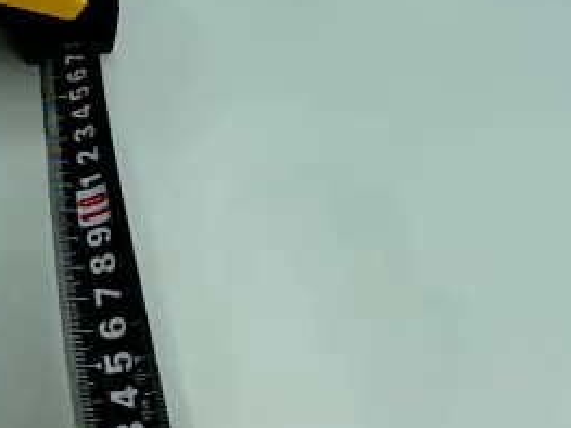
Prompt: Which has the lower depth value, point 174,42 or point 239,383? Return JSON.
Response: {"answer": "point 239,383"}

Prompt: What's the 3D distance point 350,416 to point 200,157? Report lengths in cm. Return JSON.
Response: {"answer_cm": 10.2}

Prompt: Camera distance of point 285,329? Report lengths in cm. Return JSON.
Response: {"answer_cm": 14.4}

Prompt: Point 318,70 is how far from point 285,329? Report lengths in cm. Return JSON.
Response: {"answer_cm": 11.6}

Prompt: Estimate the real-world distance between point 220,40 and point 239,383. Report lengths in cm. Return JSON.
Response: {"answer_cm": 14.2}

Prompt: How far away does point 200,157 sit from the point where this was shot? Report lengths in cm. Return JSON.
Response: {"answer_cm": 16.3}

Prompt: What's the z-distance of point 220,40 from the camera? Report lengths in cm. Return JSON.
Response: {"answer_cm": 19.3}

